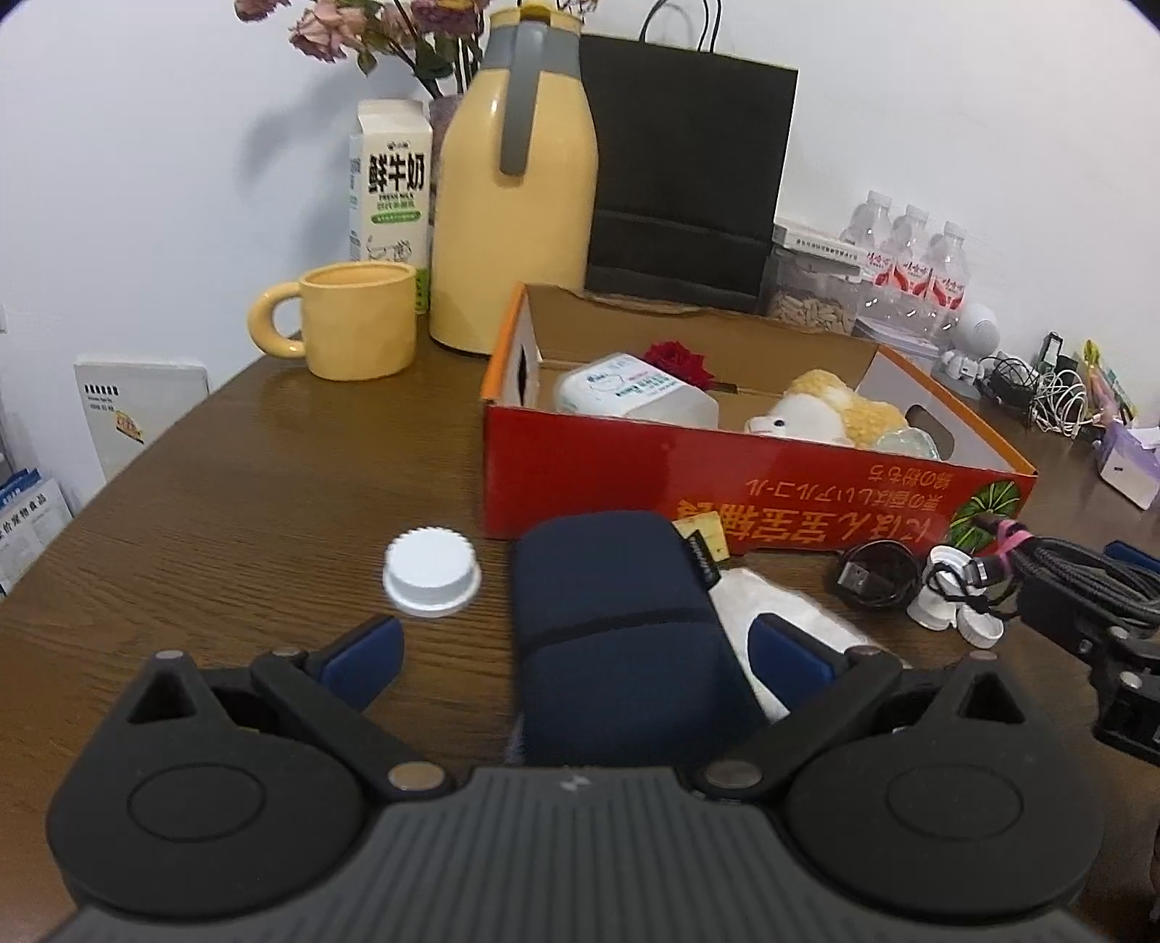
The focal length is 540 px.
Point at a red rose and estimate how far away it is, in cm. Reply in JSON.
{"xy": [674, 358], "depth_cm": 40.2}
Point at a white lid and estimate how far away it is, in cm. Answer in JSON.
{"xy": [433, 574], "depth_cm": 20.8}
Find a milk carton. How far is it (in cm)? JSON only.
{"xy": [392, 132], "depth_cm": 42.1}
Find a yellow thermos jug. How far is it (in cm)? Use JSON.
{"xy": [517, 165], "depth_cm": 35.1}
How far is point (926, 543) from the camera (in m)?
0.27
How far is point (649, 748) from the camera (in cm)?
13.3
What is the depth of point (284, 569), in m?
0.22
